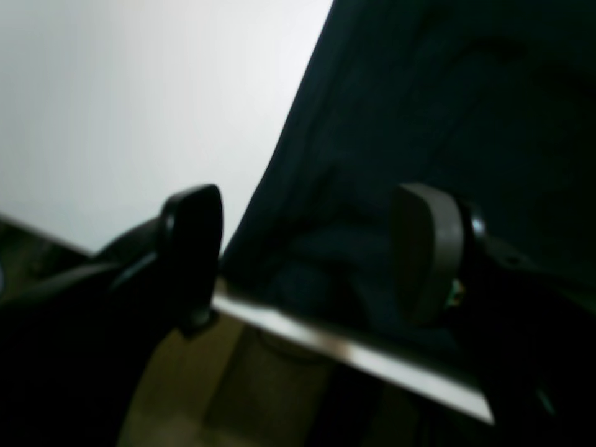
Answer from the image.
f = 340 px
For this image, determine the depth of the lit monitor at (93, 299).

Not found.

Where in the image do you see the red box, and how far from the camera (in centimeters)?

No red box in this image.

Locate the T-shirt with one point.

(465, 125)

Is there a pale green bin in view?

No.

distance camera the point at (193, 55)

Roughly 17.6 centimeters.

